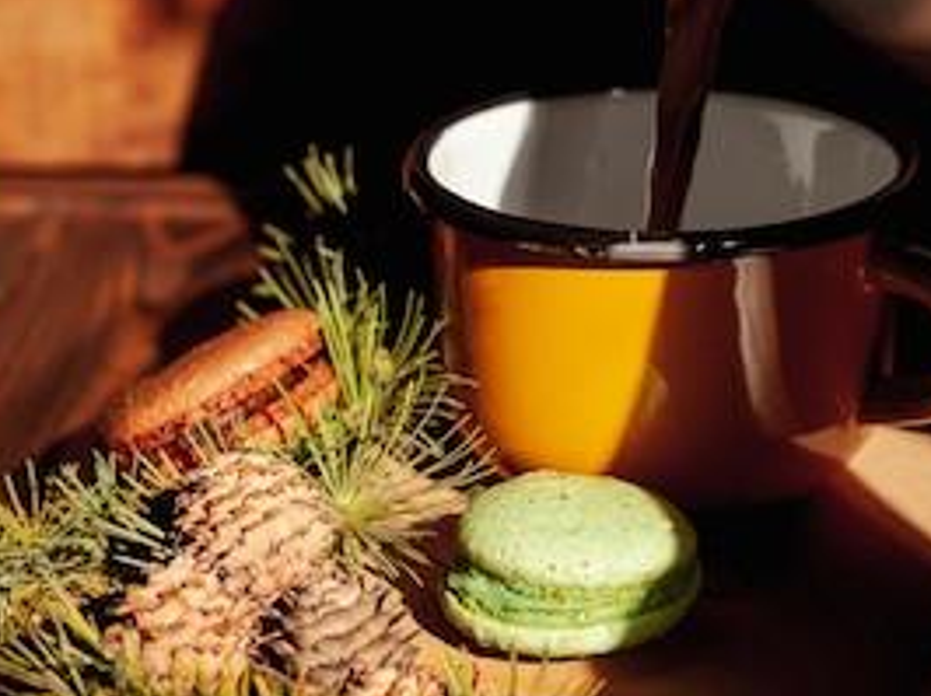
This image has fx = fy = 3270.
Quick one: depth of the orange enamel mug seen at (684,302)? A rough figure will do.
21 inches
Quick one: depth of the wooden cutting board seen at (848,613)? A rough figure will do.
21 inches
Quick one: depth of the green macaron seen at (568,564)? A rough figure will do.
20 inches
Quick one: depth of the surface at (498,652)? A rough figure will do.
21 inches
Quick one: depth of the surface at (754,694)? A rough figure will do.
20 inches
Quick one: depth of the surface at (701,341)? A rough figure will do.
21 inches
